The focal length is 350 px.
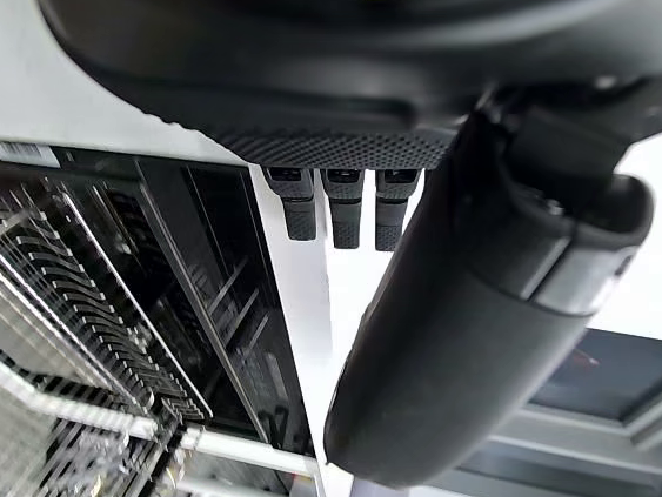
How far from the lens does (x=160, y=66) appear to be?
0.05m

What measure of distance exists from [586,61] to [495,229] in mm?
22

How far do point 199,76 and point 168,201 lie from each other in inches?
9.49

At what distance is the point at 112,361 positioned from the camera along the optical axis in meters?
0.51

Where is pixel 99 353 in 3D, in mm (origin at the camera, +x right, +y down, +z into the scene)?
(-312, 143, 496)

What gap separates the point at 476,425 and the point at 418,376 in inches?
0.61

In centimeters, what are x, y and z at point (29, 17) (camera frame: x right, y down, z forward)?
(-14.1, -10.8, 17.9)

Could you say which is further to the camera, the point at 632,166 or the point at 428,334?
the point at 632,166

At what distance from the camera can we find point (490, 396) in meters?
0.06

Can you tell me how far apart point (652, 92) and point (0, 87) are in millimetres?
297

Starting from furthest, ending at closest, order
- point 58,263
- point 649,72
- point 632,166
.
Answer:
point 58,263, point 632,166, point 649,72

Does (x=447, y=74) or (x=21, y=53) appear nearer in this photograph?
(x=447, y=74)

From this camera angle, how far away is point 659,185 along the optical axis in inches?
7.05

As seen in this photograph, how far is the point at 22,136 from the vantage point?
0.803 feet

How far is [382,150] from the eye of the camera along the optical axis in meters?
0.09

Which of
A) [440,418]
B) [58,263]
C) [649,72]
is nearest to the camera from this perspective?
[649,72]

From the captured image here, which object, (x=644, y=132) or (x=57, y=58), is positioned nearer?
(x=644, y=132)

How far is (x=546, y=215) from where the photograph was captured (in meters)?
0.04

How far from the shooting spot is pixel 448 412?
0.198ft

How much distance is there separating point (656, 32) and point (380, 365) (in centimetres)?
6.2

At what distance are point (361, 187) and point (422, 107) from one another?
0.307 feet

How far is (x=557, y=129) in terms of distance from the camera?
0.04 metres

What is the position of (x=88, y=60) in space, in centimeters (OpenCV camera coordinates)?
(-3.4, -2.7, 5.4)
